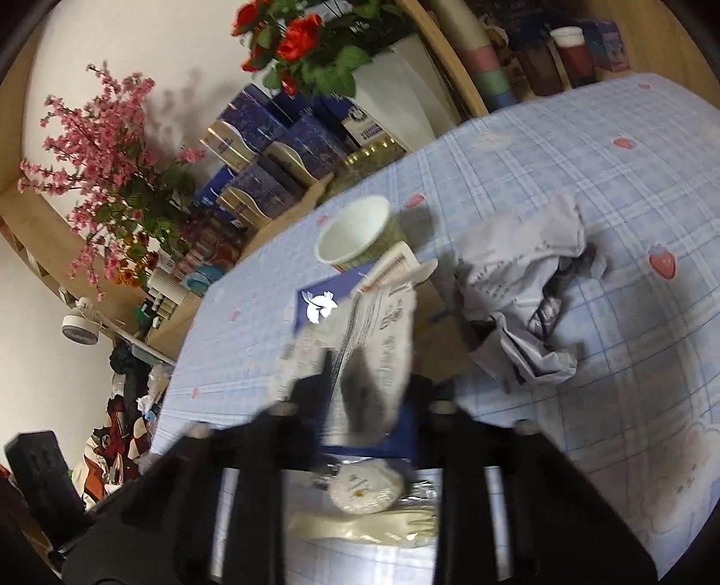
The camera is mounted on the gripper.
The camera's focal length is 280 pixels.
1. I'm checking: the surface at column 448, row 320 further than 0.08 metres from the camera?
yes
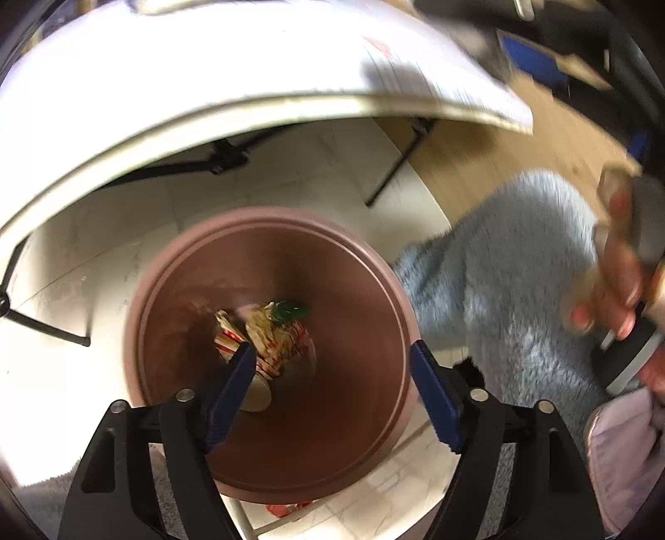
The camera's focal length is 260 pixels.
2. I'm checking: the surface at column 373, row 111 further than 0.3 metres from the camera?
no
